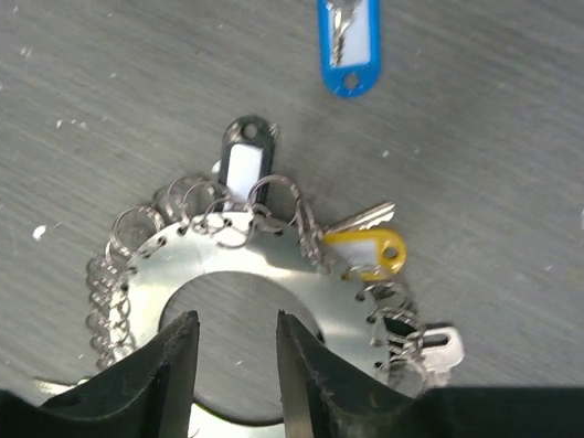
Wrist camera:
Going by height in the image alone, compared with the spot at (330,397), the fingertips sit higher.
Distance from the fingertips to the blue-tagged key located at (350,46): 111 mm.
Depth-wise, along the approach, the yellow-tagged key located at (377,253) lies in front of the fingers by 41 mm.
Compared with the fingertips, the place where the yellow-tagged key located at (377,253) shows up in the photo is higher.
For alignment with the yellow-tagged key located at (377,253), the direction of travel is right.
